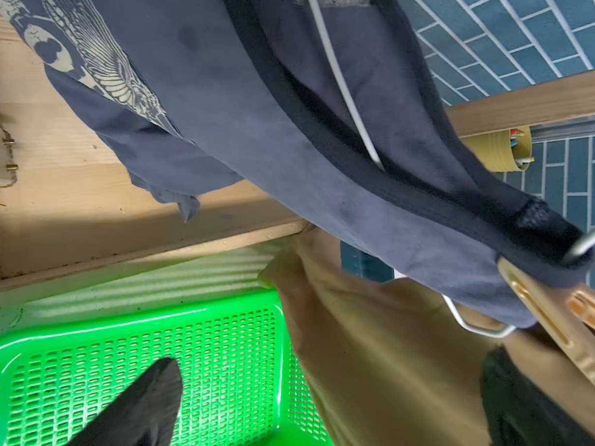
The range from the camera to the green basket at x=48, y=370 is 12.4 inches.
The green basket at x=48, y=370 is positioned to the gripper's left.
The end-effector-frame vertical offset from the gripper line to the green basket at x=48, y=370 comes out to 8.2 inches down.
Right now, the clothespin at x=579, y=329 is 3.9 inches from the gripper tips.
